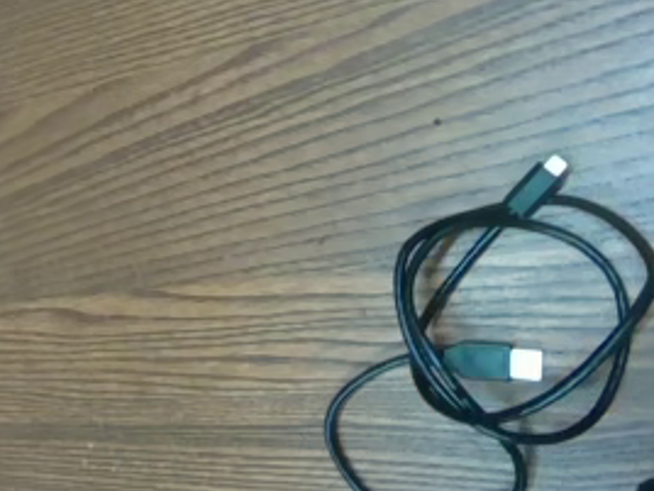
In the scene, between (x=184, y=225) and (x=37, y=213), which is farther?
(x=37, y=213)

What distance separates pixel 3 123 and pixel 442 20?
272mm

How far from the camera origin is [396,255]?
1.224ft

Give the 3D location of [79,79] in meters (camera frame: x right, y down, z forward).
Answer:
(-0.144, -0.096, 0.445)

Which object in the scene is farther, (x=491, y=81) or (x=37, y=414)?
(x=37, y=414)

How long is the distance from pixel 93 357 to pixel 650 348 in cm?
28.2

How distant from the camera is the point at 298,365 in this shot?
1.282 feet

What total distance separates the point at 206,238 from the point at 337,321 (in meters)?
0.08

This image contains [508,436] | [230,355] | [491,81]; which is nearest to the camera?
[508,436]

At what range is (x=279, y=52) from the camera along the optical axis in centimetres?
39.6

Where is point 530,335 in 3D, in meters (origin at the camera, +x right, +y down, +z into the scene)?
(0.086, 0.038, 0.350)

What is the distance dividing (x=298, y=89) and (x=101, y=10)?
0.14m

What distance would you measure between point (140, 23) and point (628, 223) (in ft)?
0.88

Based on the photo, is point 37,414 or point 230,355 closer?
point 230,355

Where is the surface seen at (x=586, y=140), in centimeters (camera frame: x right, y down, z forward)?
(10.7, -4.4, 34.2)

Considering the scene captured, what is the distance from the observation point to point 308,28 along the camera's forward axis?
39.0 centimetres

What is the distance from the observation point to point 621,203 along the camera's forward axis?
13.28 inches

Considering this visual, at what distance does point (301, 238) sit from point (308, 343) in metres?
0.05

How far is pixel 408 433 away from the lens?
37.0cm

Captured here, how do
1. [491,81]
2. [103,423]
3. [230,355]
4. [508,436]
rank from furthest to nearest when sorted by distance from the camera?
1. [103,423]
2. [230,355]
3. [491,81]
4. [508,436]

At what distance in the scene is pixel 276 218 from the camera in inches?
15.59

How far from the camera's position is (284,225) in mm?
395

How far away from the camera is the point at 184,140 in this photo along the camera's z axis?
0.42 m
